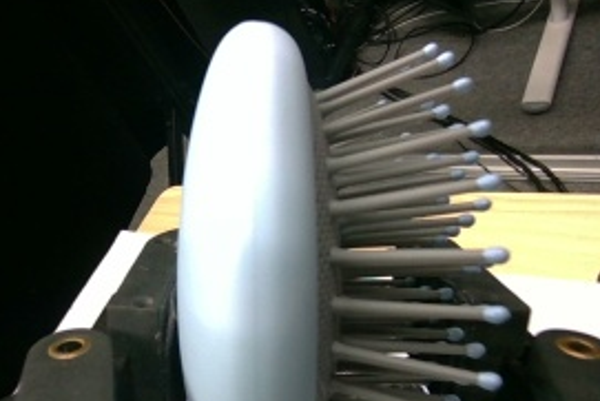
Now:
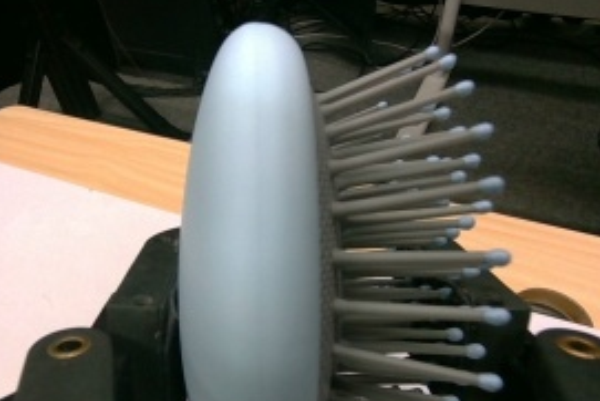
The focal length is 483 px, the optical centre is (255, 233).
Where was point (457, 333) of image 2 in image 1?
on the gripper
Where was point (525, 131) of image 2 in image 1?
out of view
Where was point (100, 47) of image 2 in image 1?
hidden
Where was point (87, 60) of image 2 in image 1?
hidden
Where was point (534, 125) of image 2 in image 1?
out of view
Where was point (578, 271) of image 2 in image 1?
out of view
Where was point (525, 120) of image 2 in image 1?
out of view
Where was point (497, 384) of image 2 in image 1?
on the gripper
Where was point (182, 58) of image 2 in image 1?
hidden
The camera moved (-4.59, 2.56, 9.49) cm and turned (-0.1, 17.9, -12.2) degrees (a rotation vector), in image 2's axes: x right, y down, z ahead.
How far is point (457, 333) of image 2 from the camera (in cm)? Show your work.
In image 1: it moves with the camera, so can't triangulate
Depth ≈ 7.6 cm
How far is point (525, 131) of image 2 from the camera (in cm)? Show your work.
In image 1: out of view, so can't triangulate
Depth ≈ 135.1 cm
